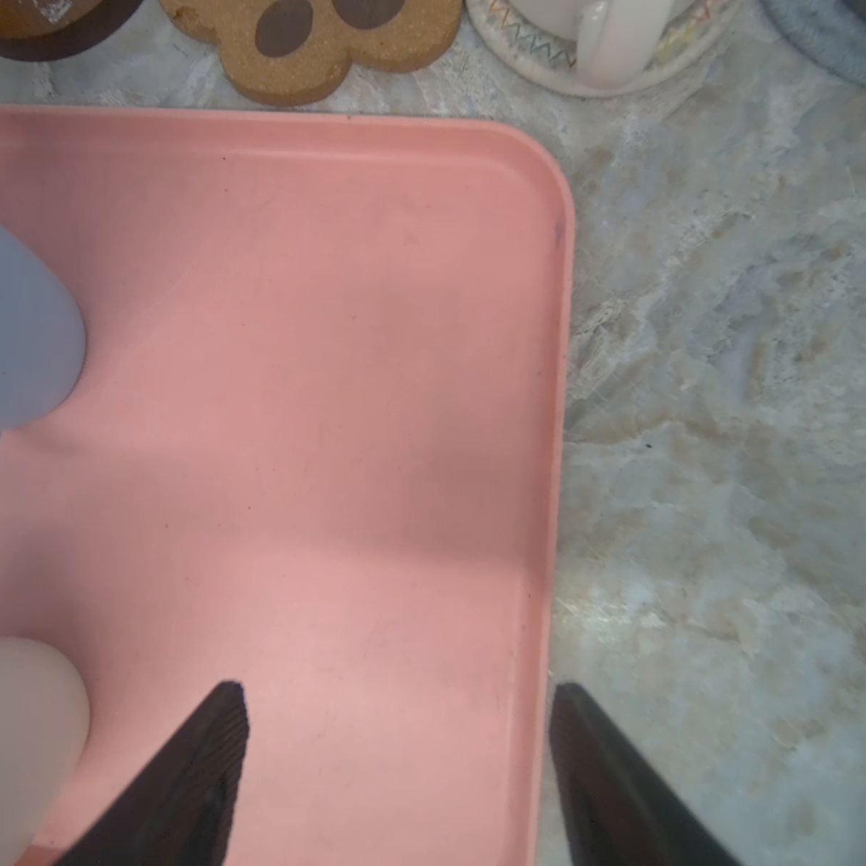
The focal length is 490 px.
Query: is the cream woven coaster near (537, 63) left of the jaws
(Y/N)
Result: N.
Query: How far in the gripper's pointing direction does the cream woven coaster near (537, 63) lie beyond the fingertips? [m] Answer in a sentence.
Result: Ignoring sideways offset, the cream woven coaster near (537, 63) is ahead of the fingertips along the gripper's pointing direction by 0.157m.
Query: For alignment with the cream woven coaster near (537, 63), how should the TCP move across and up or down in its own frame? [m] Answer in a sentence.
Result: It's 0.048m to the right and 0.122m up in the gripper's frame.
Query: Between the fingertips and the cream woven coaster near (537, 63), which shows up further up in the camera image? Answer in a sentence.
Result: The cream woven coaster near (537, 63) is further up in the camera image.
